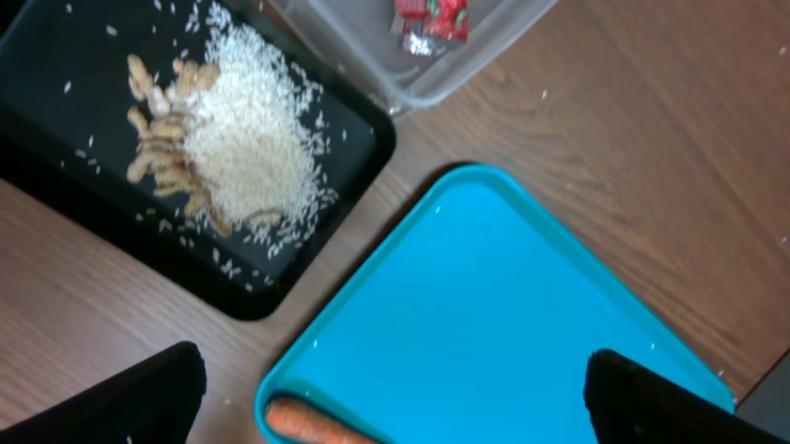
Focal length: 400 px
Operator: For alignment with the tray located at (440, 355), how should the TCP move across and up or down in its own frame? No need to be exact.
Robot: You'd move 0.04 m to the right and 0.19 m down.
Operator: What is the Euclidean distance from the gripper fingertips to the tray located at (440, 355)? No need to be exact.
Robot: 0.28 m, roughly.
